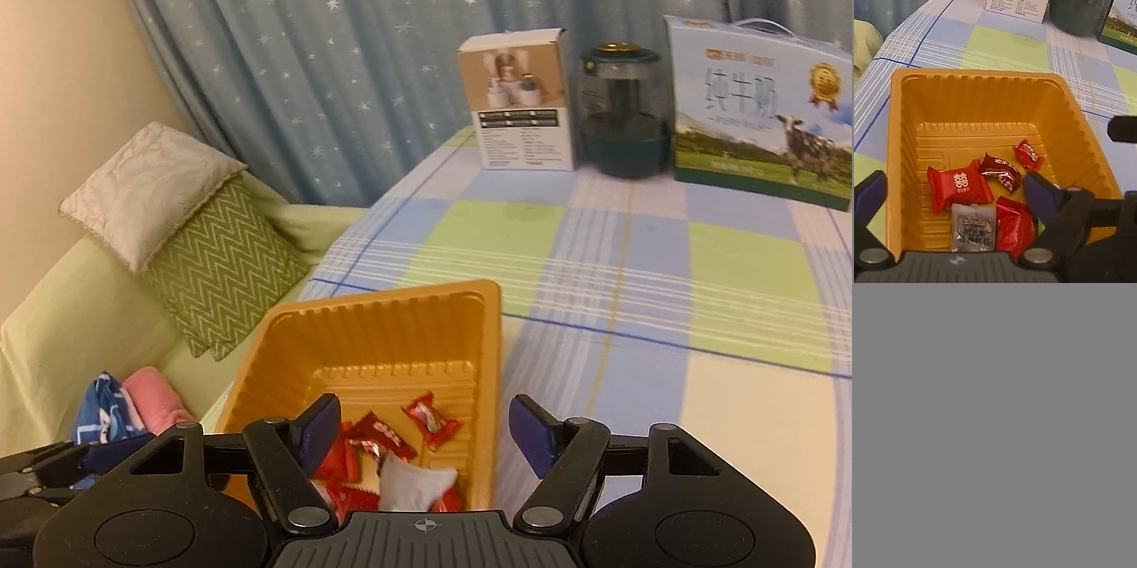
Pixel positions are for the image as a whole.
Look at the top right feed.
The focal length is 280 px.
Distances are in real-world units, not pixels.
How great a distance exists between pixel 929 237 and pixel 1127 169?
0.280 m

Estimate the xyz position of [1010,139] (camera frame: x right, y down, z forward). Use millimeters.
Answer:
(20, -2, 355)

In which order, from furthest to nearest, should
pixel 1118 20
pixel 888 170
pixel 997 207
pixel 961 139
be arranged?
1. pixel 1118 20
2. pixel 961 139
3. pixel 997 207
4. pixel 888 170

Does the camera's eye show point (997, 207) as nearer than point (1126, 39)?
Yes

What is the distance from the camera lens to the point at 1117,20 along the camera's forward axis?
1.822ft

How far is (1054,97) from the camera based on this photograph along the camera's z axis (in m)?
0.351

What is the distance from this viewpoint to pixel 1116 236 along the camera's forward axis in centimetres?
7.0

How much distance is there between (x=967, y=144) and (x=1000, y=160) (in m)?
0.047

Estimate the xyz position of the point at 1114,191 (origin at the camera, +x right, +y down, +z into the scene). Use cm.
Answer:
(11.8, 5.1, 25.7)

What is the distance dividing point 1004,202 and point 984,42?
0.326m

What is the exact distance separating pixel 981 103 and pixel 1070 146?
0.119m

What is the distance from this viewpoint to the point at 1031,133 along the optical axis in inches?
14.59

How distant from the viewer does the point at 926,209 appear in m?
0.271

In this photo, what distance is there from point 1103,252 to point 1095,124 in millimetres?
374

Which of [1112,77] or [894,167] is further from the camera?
[1112,77]

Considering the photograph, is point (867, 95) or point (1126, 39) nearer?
point (867, 95)

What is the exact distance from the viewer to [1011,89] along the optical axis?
0.341 metres

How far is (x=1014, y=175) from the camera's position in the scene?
0.302 metres

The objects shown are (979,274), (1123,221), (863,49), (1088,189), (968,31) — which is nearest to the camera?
(979,274)

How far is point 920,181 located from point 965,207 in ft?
0.201

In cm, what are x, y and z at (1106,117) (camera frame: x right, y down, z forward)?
(18.0, -3.4, 42.8)

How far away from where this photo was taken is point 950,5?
0.559m

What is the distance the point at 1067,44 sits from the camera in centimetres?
55.5
